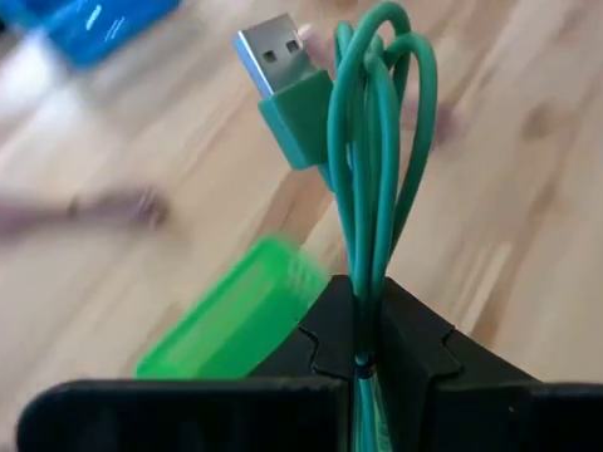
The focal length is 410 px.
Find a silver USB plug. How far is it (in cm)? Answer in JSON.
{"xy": [269, 44], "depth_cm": 8.7}
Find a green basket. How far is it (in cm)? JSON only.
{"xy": [240, 322], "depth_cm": 23.3}
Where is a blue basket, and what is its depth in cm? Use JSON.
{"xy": [87, 25], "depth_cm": 34.3}
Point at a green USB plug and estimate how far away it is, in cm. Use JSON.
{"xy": [294, 86], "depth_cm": 8.7}
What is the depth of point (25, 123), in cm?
32.9
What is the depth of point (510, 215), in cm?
30.8
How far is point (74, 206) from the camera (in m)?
0.304
